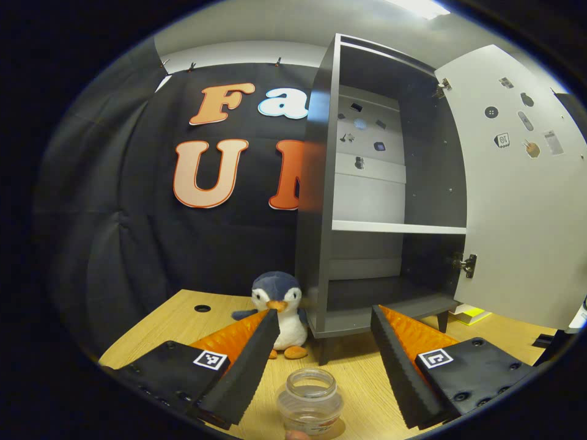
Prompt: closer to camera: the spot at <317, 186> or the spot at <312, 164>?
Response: The spot at <317, 186>.

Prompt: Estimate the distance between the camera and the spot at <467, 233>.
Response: Roughly 31.3 cm.

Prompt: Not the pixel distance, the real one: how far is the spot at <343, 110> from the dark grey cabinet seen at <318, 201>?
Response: Roughly 53.4 cm.

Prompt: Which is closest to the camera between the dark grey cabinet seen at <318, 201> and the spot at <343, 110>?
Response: The dark grey cabinet seen at <318, 201>.

